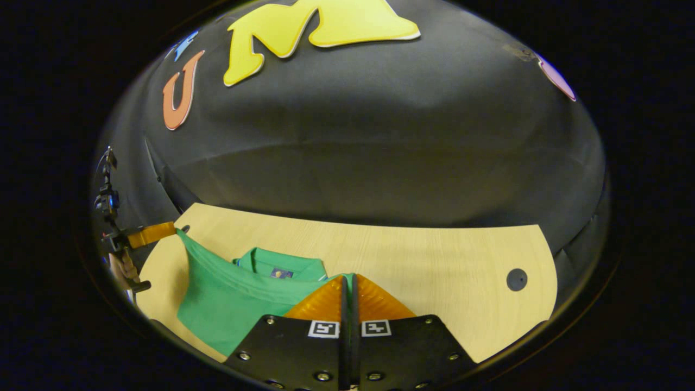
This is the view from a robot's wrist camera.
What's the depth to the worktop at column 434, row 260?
244 millimeters
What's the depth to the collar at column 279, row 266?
257 millimeters
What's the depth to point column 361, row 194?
292 millimeters
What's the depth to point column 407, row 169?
239 millimeters
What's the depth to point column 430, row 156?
215 millimeters
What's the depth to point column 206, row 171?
361 millimeters
